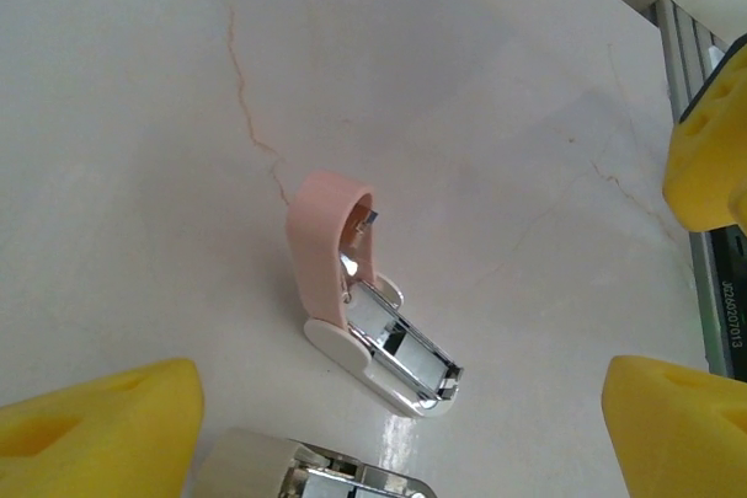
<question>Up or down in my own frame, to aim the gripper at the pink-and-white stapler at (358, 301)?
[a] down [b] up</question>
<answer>a</answer>
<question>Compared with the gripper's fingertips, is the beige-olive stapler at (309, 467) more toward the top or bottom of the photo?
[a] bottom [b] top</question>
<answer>a</answer>
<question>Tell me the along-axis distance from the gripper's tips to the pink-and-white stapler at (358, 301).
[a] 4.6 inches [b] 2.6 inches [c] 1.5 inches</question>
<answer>b</answer>
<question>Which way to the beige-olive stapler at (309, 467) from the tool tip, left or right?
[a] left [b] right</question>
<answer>a</answer>
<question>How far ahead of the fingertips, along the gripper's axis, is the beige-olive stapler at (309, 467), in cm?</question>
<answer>2.1 centimeters</answer>
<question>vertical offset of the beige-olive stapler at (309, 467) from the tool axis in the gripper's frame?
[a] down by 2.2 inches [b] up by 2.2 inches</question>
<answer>a</answer>
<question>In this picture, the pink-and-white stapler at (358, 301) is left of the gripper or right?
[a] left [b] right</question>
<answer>a</answer>
